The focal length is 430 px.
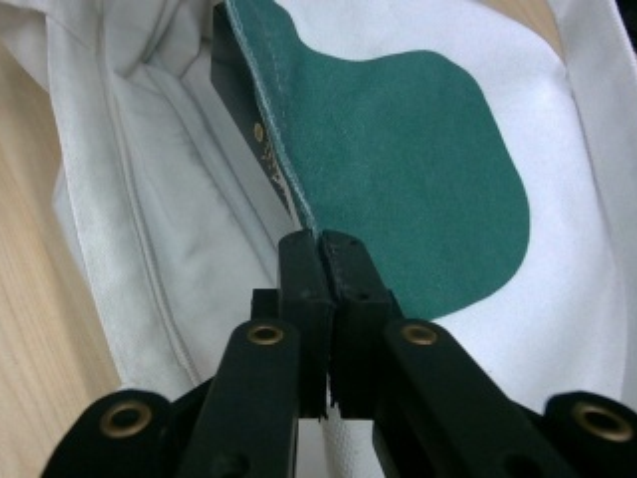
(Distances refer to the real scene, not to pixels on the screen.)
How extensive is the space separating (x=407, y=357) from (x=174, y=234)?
0.469ft

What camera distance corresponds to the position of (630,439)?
57 millimetres

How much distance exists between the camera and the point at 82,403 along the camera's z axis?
16.9cm

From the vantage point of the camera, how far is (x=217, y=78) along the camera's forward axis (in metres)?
0.243

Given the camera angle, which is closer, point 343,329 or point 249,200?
point 343,329

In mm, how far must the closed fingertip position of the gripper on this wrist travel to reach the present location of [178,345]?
81

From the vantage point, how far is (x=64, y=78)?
0.171 m

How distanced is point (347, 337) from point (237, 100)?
19.2cm

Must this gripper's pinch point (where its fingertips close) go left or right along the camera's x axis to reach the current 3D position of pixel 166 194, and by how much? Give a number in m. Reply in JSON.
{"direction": "left", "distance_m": 0.067}

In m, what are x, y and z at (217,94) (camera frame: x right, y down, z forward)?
(-0.058, -0.083, 0.244)

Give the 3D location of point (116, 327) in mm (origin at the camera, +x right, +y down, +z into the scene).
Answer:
(-74, 32, 151)

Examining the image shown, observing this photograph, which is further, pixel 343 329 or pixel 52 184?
pixel 52 184

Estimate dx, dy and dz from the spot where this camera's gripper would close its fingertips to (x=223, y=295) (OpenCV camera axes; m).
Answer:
(-0.040, 0.018, 0.071)

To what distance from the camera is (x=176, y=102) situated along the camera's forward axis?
0.211 m

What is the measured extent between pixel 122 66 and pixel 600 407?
21.2 cm

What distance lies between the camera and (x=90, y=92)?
0.592 ft

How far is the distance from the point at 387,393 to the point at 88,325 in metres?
0.155

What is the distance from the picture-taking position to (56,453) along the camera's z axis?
49mm

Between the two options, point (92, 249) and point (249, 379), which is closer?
point (249, 379)

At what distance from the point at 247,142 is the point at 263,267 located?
7.9 cm

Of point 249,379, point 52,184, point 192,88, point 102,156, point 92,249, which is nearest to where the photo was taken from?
point 249,379

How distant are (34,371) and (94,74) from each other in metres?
0.131

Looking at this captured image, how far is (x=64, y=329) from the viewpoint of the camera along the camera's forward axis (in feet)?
0.580

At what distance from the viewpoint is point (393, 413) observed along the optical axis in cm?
7.3

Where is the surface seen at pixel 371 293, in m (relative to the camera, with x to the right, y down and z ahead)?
(0.009, 0.010, 0.080)

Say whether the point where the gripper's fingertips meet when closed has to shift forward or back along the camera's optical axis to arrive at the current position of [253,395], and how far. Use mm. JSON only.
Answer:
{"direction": "back", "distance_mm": 55}

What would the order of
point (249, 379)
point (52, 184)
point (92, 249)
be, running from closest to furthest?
point (249, 379) < point (92, 249) < point (52, 184)
